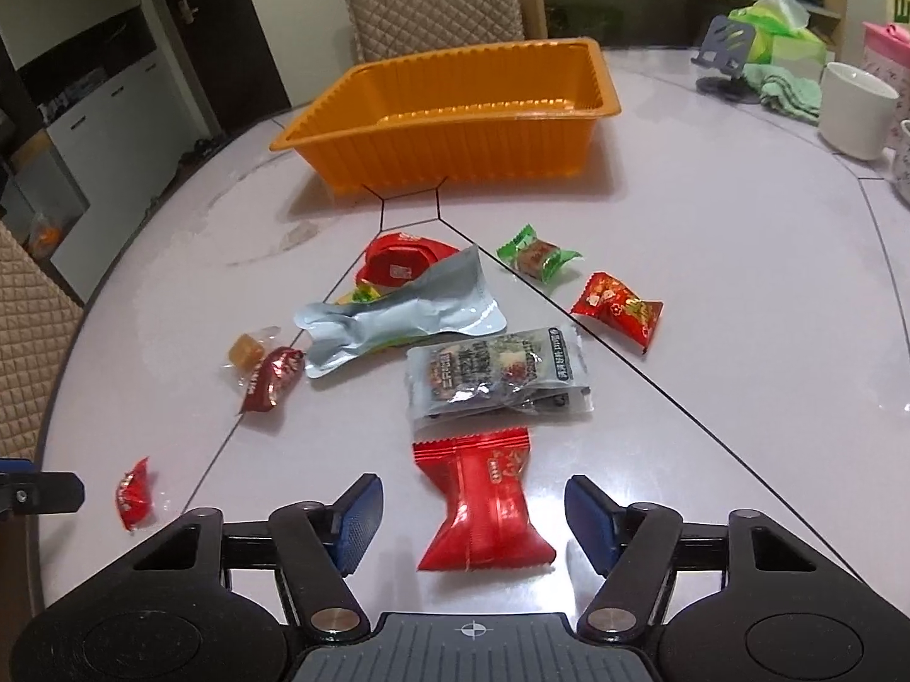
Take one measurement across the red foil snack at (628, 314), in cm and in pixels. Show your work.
Actual size ≈ 4.4 cm
Edges: (584, 289), (655, 329)
Size in pixels = √((655 - 584)² + (329 - 289)²) = 81 px
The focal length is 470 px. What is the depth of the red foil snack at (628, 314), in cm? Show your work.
Depth = focal length × actual size / size in pixels = 470 × 4.4 / 81 = 25.5 cm
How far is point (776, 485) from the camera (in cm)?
18.3
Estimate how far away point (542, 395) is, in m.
0.215
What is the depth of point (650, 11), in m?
1.071
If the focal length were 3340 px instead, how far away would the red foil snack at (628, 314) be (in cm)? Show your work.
Depth = focal length × actual size / size in pixels = 3340 × 4.4 / 81 = 181.4 cm
